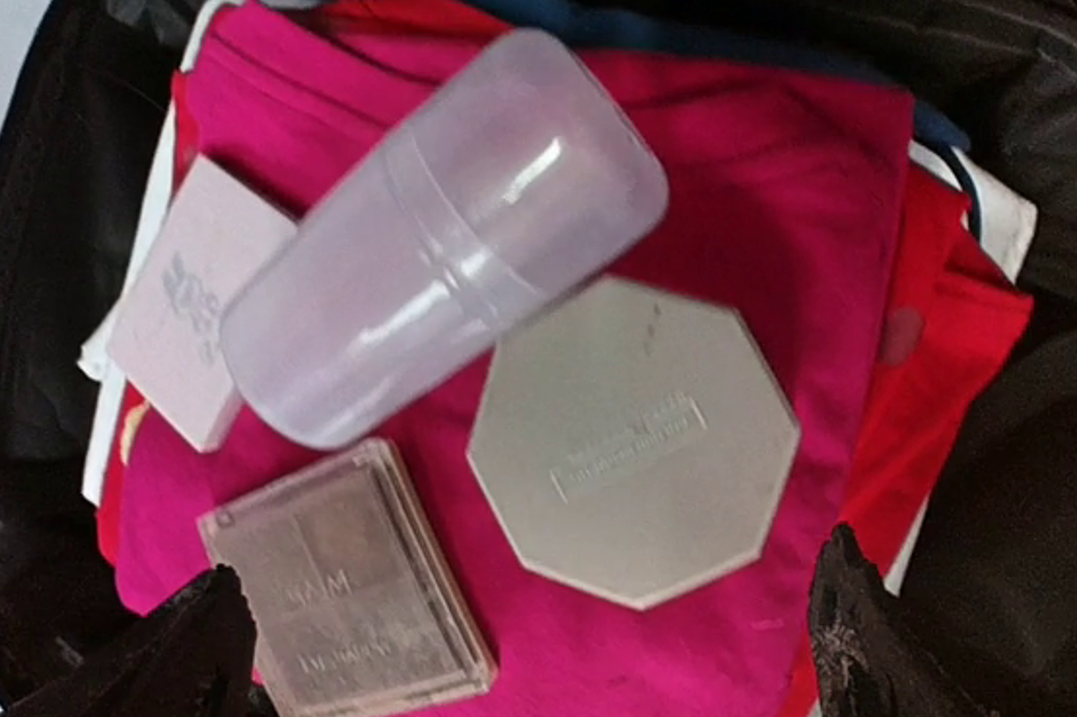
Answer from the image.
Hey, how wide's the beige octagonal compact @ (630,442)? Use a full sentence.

For the beige octagonal compact @ (630,442), the width is 6.2 cm.

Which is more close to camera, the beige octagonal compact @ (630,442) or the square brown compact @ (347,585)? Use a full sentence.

In this photo, of the beige octagonal compact @ (630,442) and the square brown compact @ (347,585), the one closer to the camera is the beige octagonal compact.

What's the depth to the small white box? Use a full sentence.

From the viewpoint of this photo, the small white box is 17.9 cm away.

